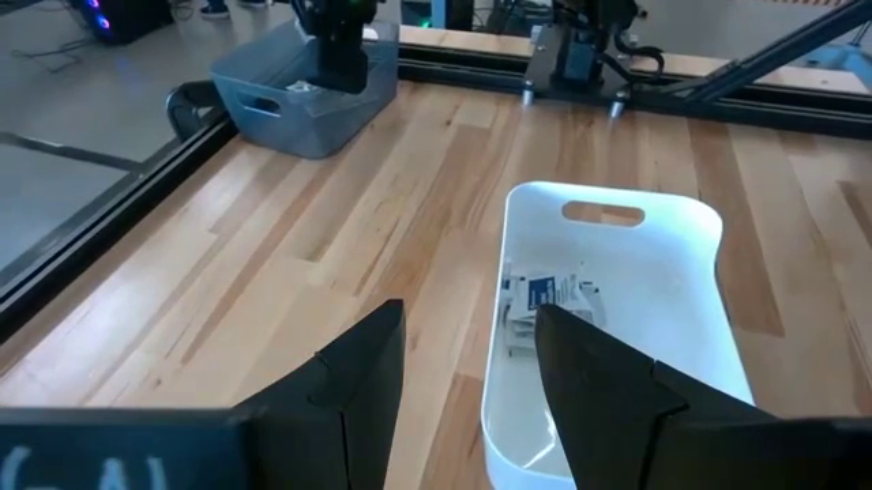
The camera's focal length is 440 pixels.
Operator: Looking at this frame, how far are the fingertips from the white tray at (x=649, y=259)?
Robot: Roughly 0.262 m
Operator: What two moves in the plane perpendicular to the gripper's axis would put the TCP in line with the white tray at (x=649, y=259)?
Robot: Right by 0.145 m, then down by 0.063 m
